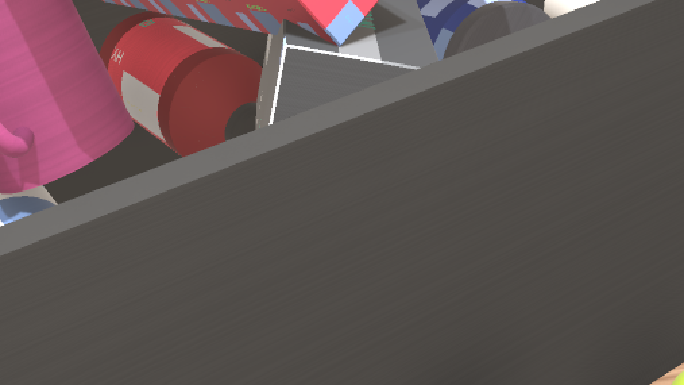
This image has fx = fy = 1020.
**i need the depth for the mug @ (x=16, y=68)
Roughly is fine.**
19 in

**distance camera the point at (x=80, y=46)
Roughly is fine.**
19 in

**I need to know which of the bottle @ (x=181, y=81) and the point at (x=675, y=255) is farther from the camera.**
the bottle @ (x=181, y=81)

